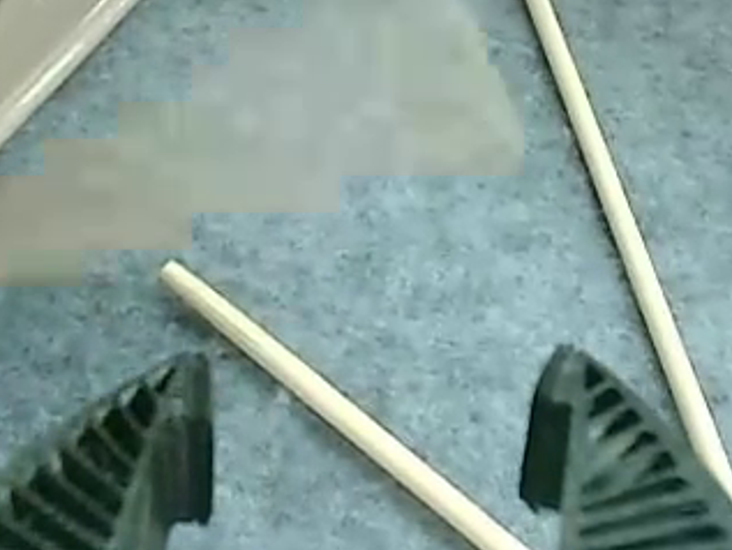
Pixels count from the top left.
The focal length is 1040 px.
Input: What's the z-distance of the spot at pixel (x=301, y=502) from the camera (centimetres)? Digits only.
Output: 19.4
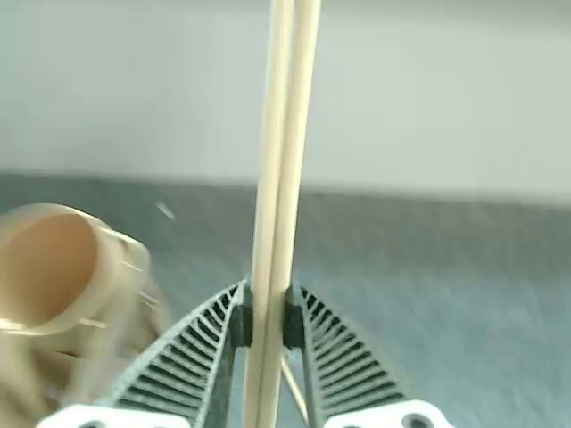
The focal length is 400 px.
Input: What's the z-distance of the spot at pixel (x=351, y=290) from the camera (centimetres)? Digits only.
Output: 40.4
